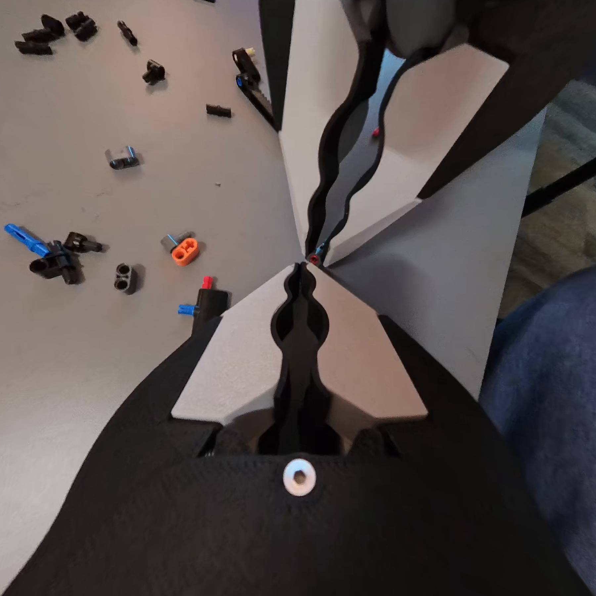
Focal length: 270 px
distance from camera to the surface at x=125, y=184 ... 15.5 cm.
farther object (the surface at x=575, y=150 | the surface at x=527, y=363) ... The surface at x=575, y=150.
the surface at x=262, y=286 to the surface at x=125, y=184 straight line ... 11.4 cm.
